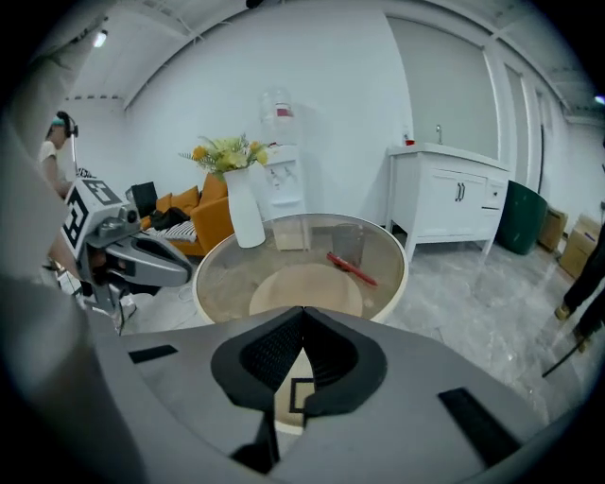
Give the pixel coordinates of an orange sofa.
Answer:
[189,213]

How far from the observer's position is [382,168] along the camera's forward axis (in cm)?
109.1

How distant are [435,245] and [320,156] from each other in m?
1.304

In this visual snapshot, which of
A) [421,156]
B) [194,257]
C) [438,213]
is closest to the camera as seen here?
[421,156]

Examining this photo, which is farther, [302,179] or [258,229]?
[302,179]

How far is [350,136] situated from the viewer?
3.366 feet

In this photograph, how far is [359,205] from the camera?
127.0 centimetres

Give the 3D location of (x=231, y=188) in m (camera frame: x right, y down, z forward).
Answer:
(-0.210, -0.130, 0.361)

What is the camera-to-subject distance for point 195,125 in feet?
3.665

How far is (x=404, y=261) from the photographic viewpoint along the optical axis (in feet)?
0.971

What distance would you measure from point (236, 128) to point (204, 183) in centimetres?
66.8

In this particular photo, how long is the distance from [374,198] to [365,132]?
58.5 centimetres

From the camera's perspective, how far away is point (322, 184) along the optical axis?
1243 mm

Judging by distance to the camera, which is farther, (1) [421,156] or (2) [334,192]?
(2) [334,192]

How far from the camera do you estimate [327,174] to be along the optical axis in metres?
1.196

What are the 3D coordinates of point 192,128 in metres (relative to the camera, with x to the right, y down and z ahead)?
(-1.299, -1.220, 1.132)

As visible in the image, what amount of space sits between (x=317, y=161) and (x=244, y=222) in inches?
39.84

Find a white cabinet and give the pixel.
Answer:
[453, 203]

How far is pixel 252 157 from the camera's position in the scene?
1.132ft
